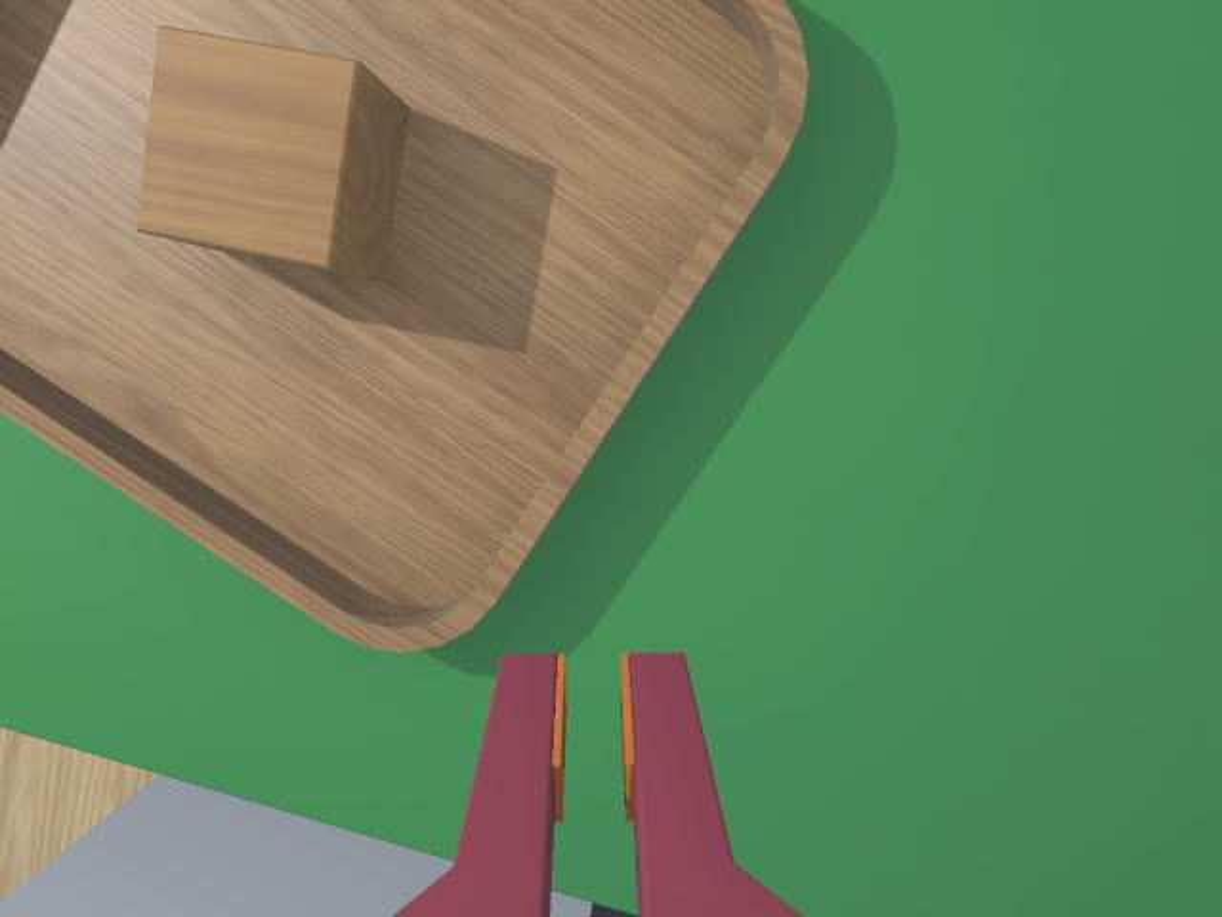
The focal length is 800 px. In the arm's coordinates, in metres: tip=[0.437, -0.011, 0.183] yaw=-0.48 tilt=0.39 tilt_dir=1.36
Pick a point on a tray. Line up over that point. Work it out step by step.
Tray: pixel (472, 312)
Going straight down, the gripper lands at: (642, 496)
Offset right in the image ≈ -0.055 m
Offset up in the image ≈ 0.060 m
Image right, in the arm's axes = (cos(yaw), sin(yaw)) = (cos(-0.48), sin(-0.48)) = (0.887, -0.462)
Image up, in the arm's axes = (-sin(yaw), cos(yaw)) = (0.462, 0.887)
Move = offset right * image right + offset up * image up = -0.055 * (0.887, -0.462) + 0.060 * (0.462, 0.887) = (-0.021, 0.079) m
Target = tip + move = (0.437, -0.011) + (-0.021, 0.079) = (0.416, 0.068) m
Distance to move = sqrt((-0.021)^2 + 0.079^2) = 0.082 m
Lined up to begin with (within 0.02 m)? 0.082 >= 0.02, so no
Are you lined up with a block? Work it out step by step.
Block: pixel (272, 153)
Going straight down, the gripper lands at: (642, 496)
Offset right in the image ≈ -0.099 m
Offset up in the image ≈ 0.101 m
Image right, in the arm's axes = (cos(yaw), sin(yaw)) = (cos(-0.48), sin(-0.48)) = (0.887, -0.462)
Image up, in the arm's axes = (-sin(yaw), cos(yaw)) = (0.462, 0.887)
Move = offset right * image right + offset up * image up = -0.099 * (0.887, -0.462) + 0.101 * (0.462, 0.887) = (-0.041, 0.135) m
Target = tip + move = (0.437, -0.011) + (-0.041, 0.135) = (0.396, 0.124) m
Distance to move = sqrt((-0.041)^2 + 0.135^2) = 0.141 m
Lined up (within 0.02 m)? 0.141 >= 0.02, so no
